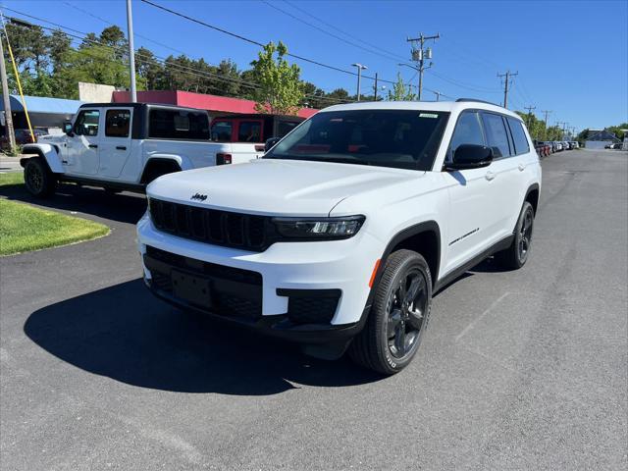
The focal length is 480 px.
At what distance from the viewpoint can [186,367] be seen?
3.37 meters

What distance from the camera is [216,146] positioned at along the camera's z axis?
7645 millimetres

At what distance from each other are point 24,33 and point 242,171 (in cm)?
9224

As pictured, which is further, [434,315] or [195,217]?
[434,315]

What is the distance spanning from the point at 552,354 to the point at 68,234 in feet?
21.5

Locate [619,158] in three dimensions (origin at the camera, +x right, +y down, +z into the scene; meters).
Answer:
(34.59, -8.72, 53.97)

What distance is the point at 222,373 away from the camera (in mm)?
3299

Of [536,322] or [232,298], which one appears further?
[536,322]

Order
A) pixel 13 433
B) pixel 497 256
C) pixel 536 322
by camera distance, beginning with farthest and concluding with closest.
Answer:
pixel 497 256 > pixel 536 322 > pixel 13 433

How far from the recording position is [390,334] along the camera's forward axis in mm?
3221

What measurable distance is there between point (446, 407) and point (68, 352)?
272cm

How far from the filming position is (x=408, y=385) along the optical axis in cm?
322

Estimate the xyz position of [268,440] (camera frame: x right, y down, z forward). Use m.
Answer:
(-0.25, 1.12, 2.61)

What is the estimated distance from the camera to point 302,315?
108 inches

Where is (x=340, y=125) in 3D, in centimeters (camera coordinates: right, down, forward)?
(24, -103, 445)

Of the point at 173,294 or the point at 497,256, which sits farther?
the point at 497,256

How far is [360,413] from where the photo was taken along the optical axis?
2.87 metres

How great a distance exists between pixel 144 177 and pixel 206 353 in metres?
5.80

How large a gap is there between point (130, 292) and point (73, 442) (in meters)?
2.39

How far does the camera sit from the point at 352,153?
4055 millimetres

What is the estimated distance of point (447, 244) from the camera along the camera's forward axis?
3.77 meters

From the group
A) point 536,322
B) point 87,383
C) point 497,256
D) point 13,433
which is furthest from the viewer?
point 497,256

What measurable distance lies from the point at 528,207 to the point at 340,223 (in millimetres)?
4272
